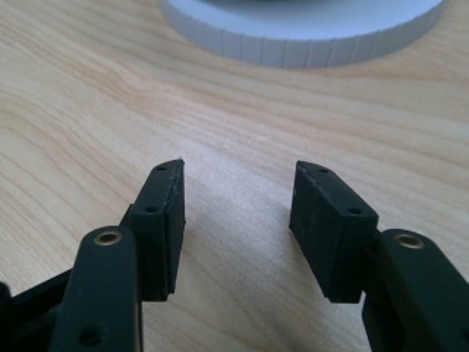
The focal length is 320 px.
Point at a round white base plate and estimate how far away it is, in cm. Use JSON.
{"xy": [283, 33], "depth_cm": 14.2}
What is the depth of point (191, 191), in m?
0.120
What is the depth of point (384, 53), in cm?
14.8
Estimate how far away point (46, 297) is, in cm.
6.3
